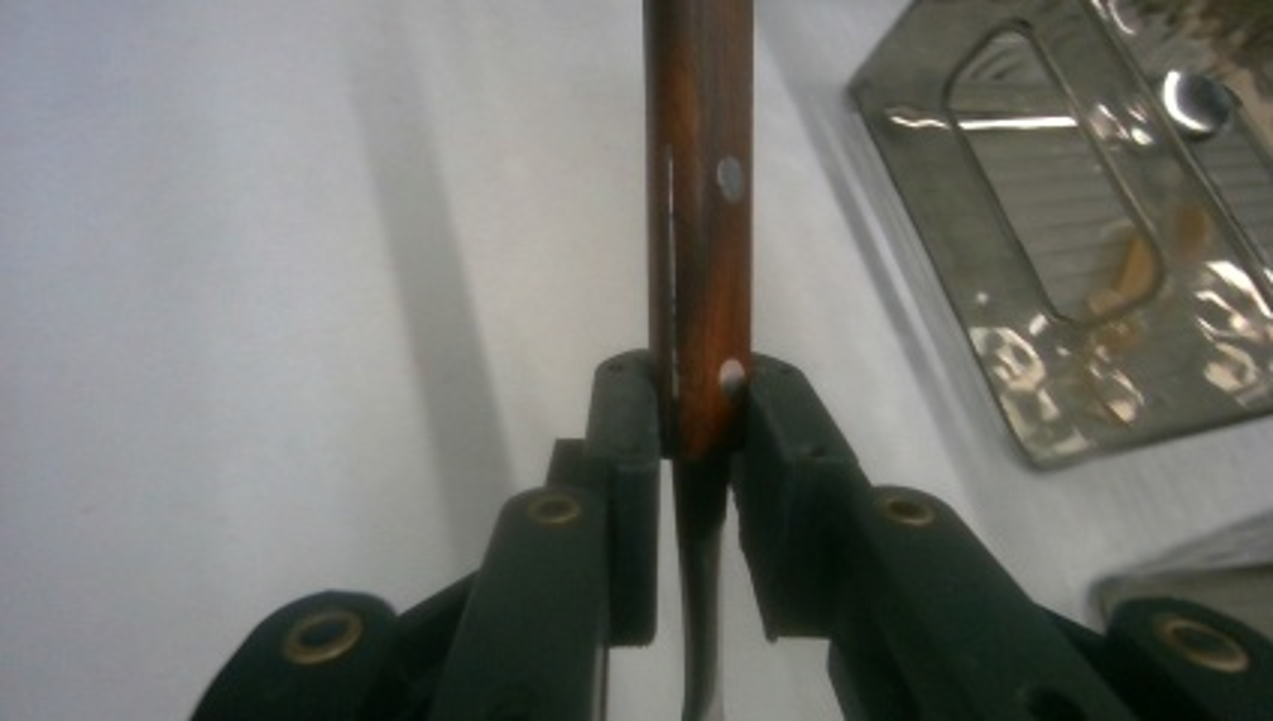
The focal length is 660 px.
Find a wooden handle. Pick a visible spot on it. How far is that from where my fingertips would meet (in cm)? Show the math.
Where the fingertips would meet: at (687, 400), depth ~ 11.2 cm
Wooden handle: at (695, 256), depth ~ 8.4 cm
Ahead = object depth - fingertip depth = 8.4 - 11.2 = -2.8 cm
Right of the fingertips ~ -0.1 cm
Down from the fingertips ~ -2.0 cm
Total distance = sqrt(ahead**2 + right**2 + down**2) = sqrt((-2.8)**2 + (-0.1)**2 + (-2.0)**2) = 3.4 cm
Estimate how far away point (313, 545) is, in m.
0.129
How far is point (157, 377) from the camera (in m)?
0.132
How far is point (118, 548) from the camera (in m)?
0.119
